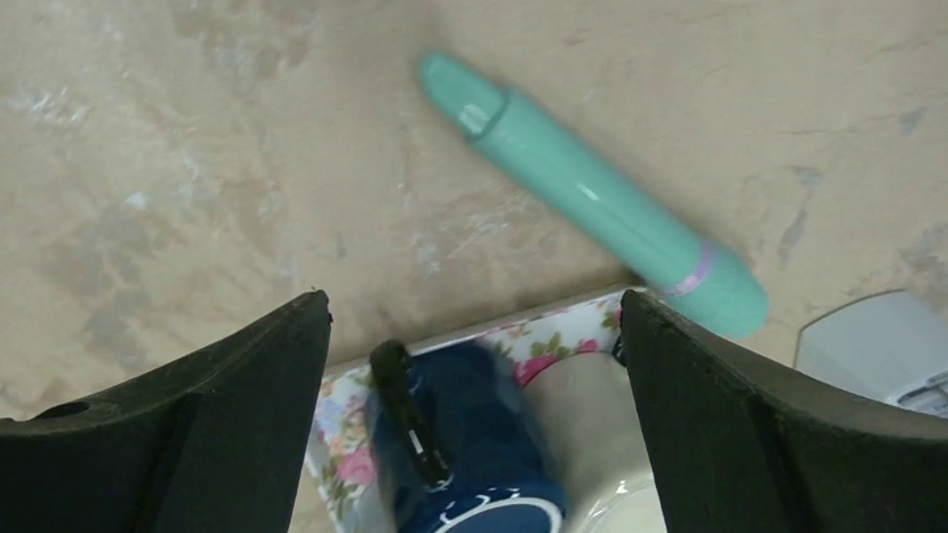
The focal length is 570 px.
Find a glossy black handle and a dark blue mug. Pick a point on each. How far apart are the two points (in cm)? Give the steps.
Glossy black handle: pixel (389, 358), depth: about 26.3 cm
Dark blue mug: pixel (466, 473), depth: about 24.1 cm
Difference across the image: about 5.7 cm
Depth difference = 26.3 - 24.1 = 2.2 cm
Total distance = sqrt(difference across the image^2 + depth difference^2) = sqrt(5.7^2 + 2.2^2) = 6.1 cm
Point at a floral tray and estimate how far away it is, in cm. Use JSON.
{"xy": [563, 329], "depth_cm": 32.8}
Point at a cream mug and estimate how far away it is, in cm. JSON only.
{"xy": [578, 393], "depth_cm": 31.6}
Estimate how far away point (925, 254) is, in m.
0.398
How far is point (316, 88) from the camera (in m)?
0.230
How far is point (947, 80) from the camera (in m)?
0.325
